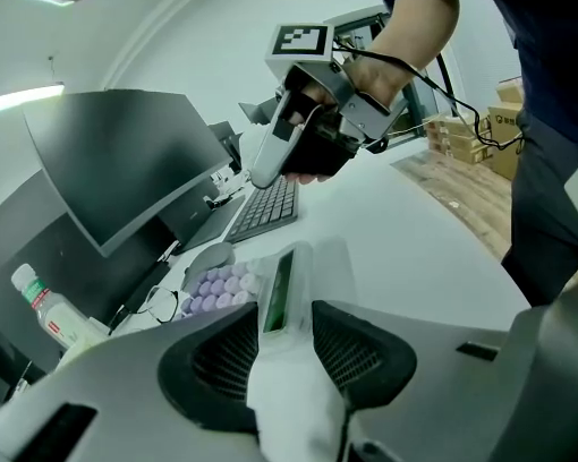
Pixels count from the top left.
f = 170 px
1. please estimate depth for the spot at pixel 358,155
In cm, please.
approx. 33.5 cm
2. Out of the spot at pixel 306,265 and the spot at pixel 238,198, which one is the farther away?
the spot at pixel 238,198
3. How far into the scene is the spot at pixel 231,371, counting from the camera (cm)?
approx. 7.0 cm
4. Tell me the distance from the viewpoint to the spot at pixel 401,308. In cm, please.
approx. 9.5 cm
